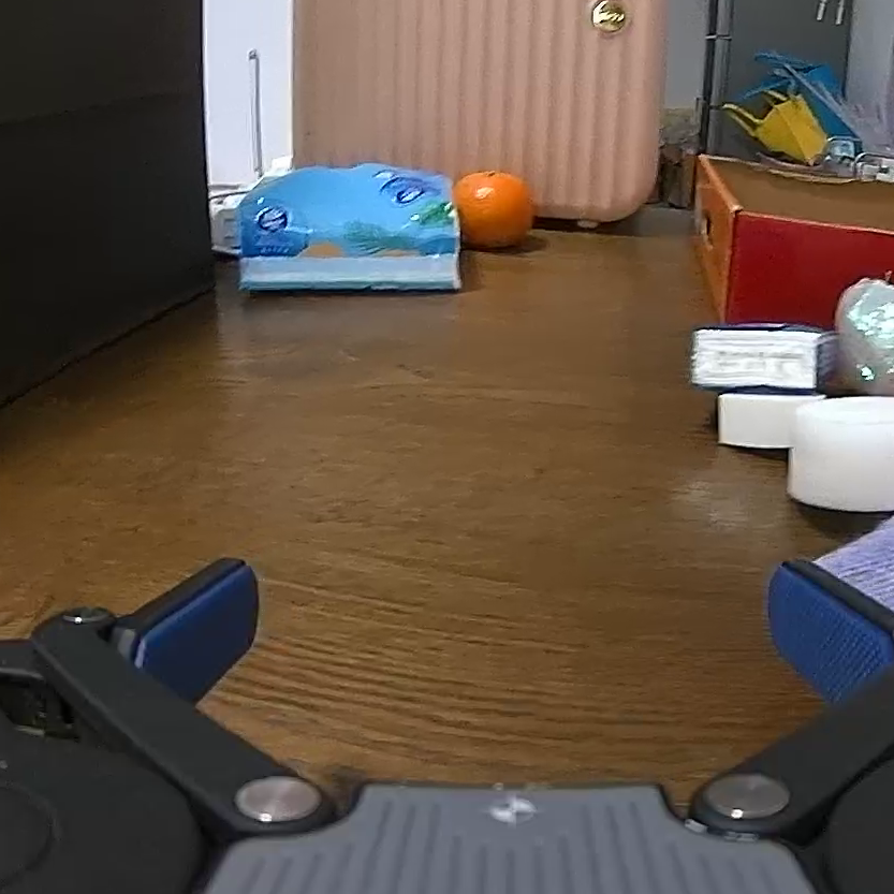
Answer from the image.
Operator: Scanning the photo from top to bottom, do you reach the blue tissue pack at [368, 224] before the white foam cylinder at [856, 453]?
Robot: yes
Operator: To crop this photo so the white foam cylinder at [856, 453] is cut out but the blue tissue pack stays in, which side should be trimmed: left or right?
Robot: right
Operator: Slicing the image top to bottom at a point between the blue tissue pack and the white foam cylinder at [856, 453], would the white foam cylinder at [856, 453] be in the left or right half?
Robot: right
Operator: Standing equally far from each, which of the white foam cylinder at [856, 453] or the blue tissue pack would call for the shorter focal length to fill the shot?
Robot: the blue tissue pack
Operator: If the gripper always grabs whichever remaining object is closest to the camera, would it grab the white foam cylinder at [856, 453] later than the blue tissue pack?
Robot: no
Operator: False or true: the blue tissue pack is not larger than the white foam cylinder at [856, 453] in real life?
Robot: false
